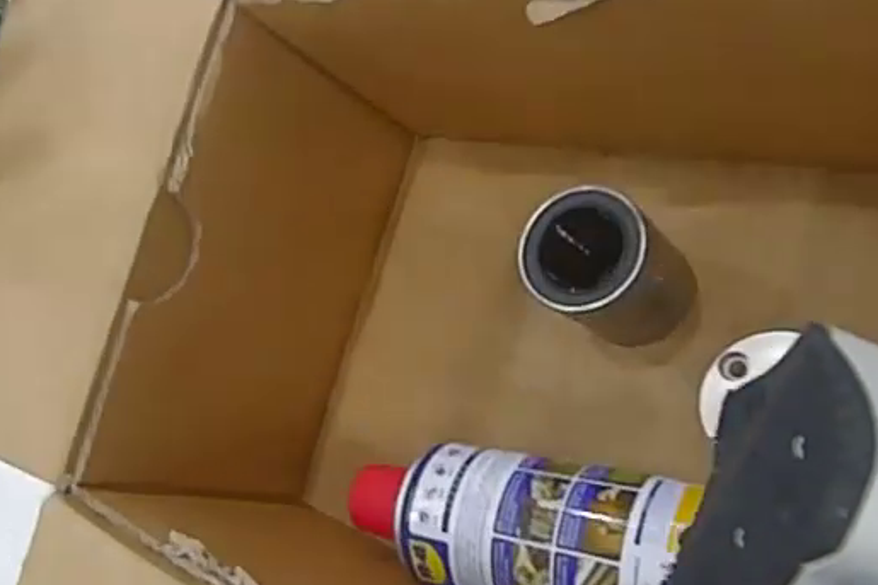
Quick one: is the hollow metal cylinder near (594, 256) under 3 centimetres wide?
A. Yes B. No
B
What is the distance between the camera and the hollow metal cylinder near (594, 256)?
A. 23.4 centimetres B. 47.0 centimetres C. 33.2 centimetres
C
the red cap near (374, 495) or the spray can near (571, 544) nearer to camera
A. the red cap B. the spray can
B
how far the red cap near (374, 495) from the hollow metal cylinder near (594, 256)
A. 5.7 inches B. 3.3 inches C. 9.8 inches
A
